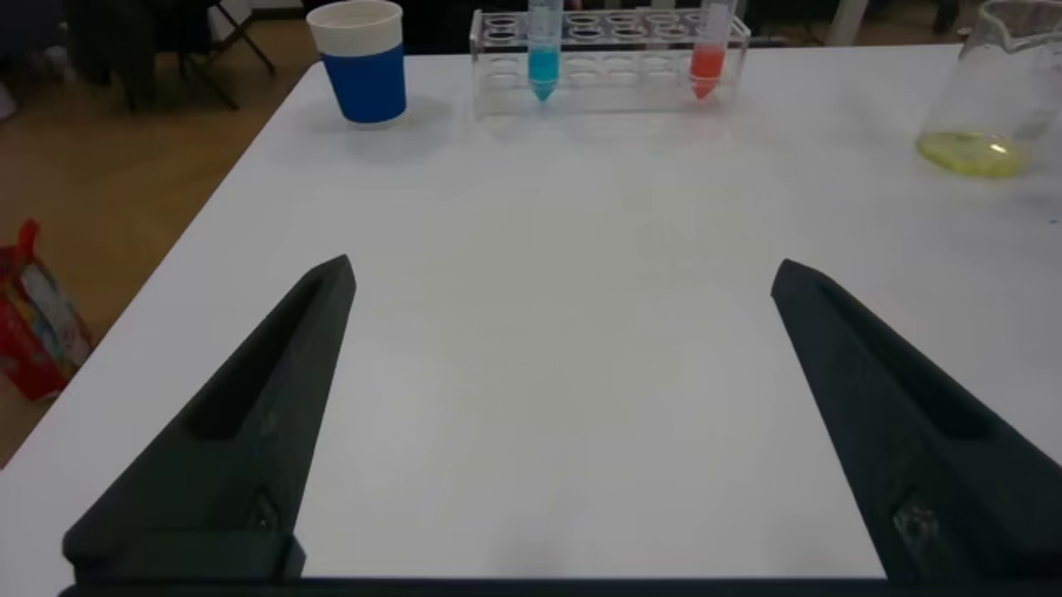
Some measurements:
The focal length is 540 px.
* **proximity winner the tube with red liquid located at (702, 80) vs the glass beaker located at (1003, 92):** glass beaker
